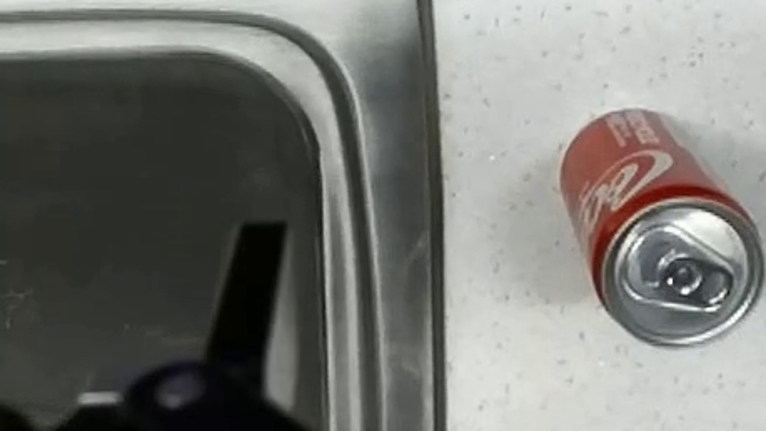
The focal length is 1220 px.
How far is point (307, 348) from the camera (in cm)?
53.3
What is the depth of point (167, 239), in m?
0.643
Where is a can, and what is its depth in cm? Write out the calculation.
Location: (666, 231)
Opposite edges: (594, 282), (715, 179)
Span in pixels = sqrt((715 - 594)^2 + (282 - 179)^2) = 159 px
Real span ≈ 5.2 cm
Depth = focal length * real span / span in pixels = 1220 * 5.2 / 159 = 39.9 cm
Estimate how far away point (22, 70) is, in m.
0.616
